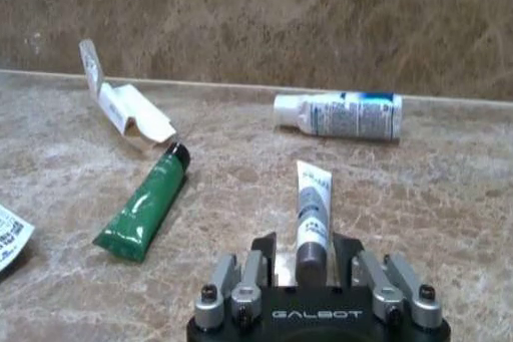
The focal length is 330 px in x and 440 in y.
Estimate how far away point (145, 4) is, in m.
0.493
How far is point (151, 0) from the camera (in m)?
0.488
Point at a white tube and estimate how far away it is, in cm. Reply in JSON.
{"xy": [314, 182], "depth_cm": 27.4}
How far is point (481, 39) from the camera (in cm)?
39.7
